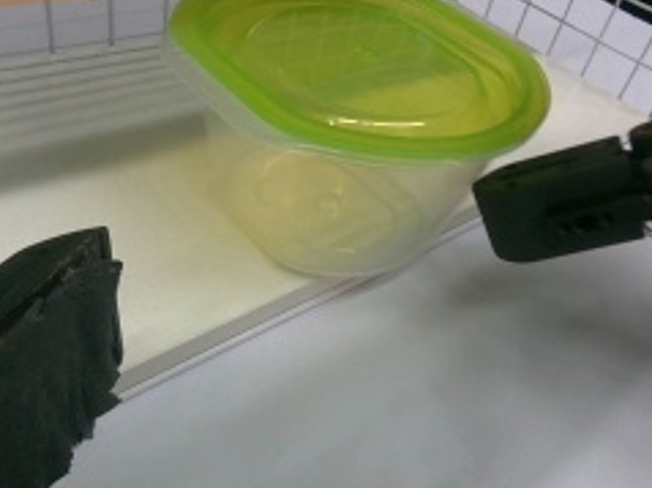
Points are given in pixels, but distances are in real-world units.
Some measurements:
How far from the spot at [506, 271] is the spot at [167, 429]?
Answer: roughly 136 mm
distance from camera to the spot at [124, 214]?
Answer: Around 190 mm.
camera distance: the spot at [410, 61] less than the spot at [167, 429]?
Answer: no
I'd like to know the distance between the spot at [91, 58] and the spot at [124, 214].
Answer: I'd say 99 mm.
